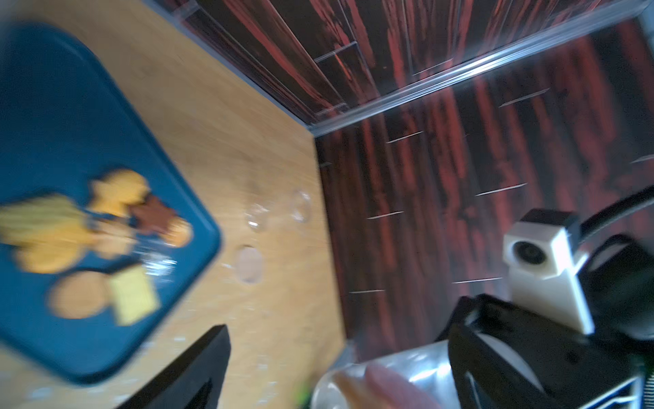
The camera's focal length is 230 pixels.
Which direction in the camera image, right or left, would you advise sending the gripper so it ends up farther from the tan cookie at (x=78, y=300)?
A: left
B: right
B
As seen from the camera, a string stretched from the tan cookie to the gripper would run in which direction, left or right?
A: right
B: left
A
